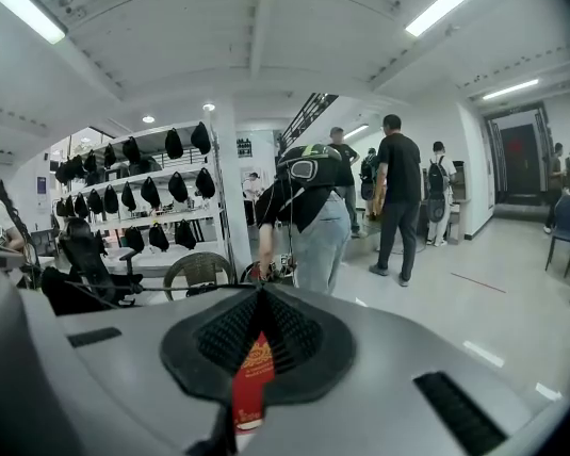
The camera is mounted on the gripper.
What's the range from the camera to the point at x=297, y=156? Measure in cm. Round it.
Around 87 centimetres
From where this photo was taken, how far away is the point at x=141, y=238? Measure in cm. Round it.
Around 115 centimetres
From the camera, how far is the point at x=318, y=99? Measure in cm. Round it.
Around 374 centimetres
